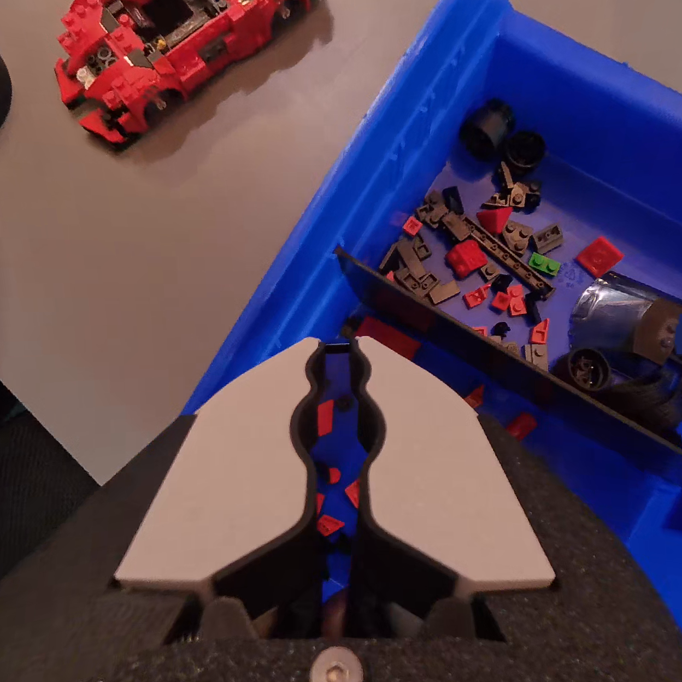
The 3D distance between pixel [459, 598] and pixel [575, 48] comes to 0.244 meters.
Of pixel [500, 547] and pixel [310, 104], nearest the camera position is pixel [500, 547].
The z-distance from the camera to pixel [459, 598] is 0.060 meters.
